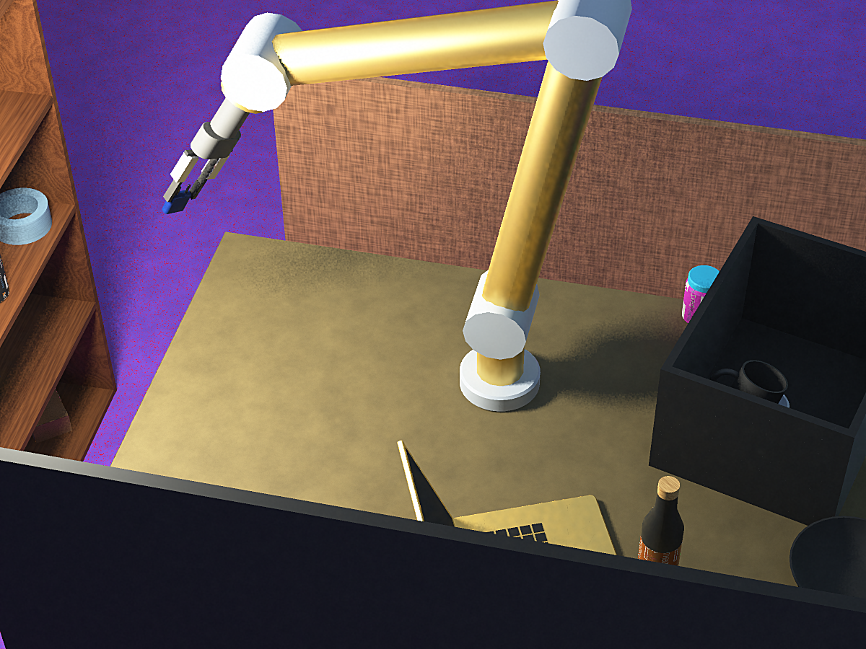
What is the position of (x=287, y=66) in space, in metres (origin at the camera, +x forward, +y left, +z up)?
(2.403, 0.214, 0.379)

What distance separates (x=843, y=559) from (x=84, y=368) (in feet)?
5.795

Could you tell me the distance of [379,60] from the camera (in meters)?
2.335

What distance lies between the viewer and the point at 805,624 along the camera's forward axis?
6.220 ft

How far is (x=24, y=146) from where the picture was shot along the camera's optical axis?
115.50 inches

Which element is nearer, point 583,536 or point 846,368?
point 583,536

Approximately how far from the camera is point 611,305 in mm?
2878

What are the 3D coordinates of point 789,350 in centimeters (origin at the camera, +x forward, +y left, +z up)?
(279.0, -60.7, -4.4)

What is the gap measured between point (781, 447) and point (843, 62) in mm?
2292

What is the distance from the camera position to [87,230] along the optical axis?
13.068 feet

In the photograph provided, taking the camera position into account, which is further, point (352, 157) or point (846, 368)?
point (352, 157)

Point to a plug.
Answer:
(177,201)

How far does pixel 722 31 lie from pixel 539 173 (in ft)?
7.805

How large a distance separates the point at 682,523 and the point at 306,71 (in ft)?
2.793

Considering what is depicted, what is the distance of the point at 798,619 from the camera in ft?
6.205

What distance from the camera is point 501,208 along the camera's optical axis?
3295 millimetres

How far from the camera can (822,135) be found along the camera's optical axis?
3.017 metres

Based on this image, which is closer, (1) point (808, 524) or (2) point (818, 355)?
(1) point (808, 524)
